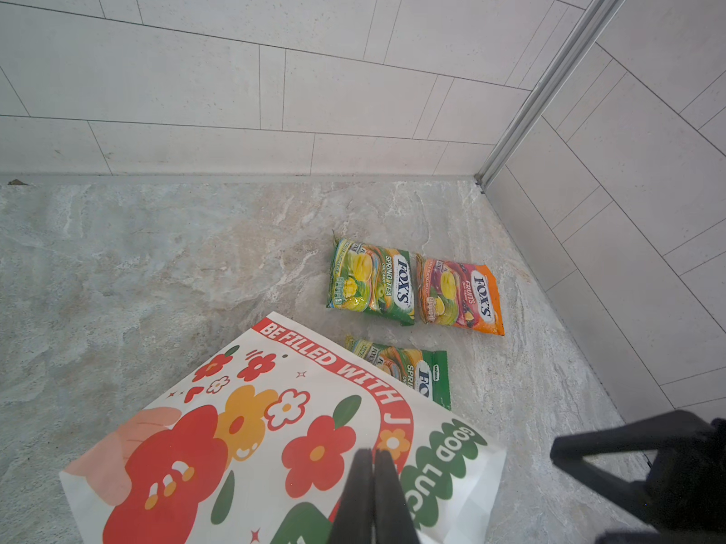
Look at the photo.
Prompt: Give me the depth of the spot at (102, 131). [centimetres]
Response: about 47 cm

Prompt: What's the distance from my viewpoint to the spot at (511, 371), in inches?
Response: about 20 in

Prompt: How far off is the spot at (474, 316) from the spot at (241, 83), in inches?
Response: about 20 in

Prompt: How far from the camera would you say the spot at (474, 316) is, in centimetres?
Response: about 50 cm

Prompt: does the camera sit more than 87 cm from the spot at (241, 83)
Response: no

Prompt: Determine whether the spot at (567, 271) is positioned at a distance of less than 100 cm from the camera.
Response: yes

